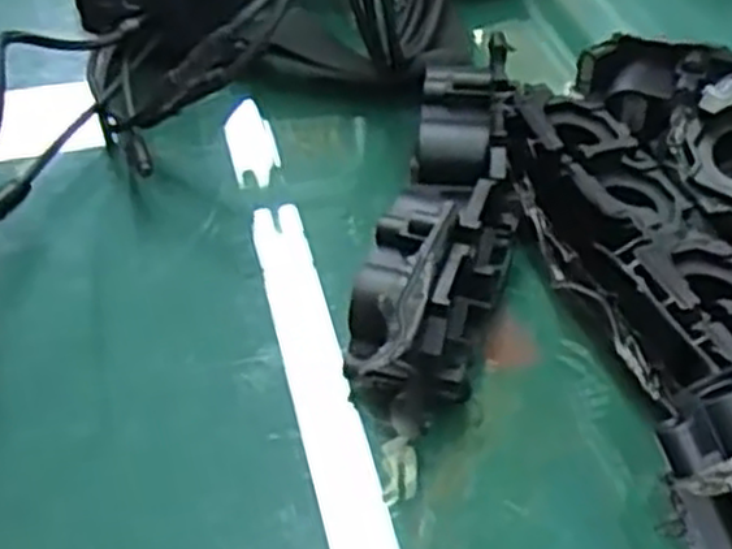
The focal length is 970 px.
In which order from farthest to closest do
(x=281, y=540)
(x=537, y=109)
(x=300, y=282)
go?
1. (x=300, y=282)
2. (x=537, y=109)
3. (x=281, y=540)

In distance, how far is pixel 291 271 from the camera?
1.64 m

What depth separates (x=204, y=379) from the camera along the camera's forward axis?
1.315 feet

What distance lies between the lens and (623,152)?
0.42 metres

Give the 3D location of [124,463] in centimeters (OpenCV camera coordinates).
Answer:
(-9.1, 7.1, 37.5)

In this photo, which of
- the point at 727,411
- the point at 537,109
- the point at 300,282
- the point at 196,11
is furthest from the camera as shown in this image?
the point at 300,282

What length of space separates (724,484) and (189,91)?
0.32m

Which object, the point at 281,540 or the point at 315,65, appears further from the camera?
the point at 315,65

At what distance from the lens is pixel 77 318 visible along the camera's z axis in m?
0.43

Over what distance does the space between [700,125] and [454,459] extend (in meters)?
0.19

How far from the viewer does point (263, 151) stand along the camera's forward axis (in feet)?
5.10

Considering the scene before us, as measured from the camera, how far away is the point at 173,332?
423mm

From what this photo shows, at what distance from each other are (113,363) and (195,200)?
0.11 meters

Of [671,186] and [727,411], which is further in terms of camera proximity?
[671,186]

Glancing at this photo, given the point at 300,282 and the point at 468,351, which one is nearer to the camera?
the point at 468,351

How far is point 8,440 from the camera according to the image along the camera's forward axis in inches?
15.17

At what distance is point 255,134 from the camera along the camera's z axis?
1.49 meters

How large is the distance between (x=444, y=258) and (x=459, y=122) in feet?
0.35

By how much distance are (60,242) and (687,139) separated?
0.29 m

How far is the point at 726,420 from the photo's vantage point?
27.5 centimetres

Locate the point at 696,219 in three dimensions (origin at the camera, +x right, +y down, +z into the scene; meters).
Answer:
(0.145, -0.024, 0.412)

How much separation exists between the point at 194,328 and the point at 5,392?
7.8cm

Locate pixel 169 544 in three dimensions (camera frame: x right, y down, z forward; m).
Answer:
(-0.068, 0.094, 0.348)
